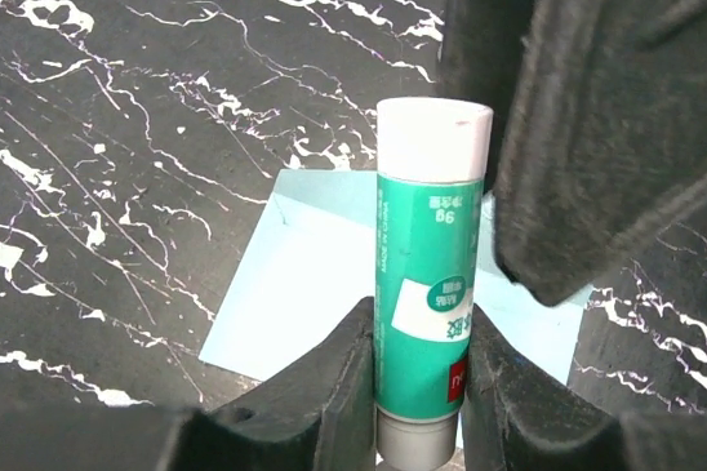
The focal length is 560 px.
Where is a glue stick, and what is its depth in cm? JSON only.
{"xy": [432, 128], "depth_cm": 9.0}
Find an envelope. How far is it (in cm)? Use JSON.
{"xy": [303, 276], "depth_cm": 34.4}
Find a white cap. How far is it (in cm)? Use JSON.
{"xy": [413, 443], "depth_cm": 11.3}
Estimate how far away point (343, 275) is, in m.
0.349
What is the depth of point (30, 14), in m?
0.352
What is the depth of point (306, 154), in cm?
36.6
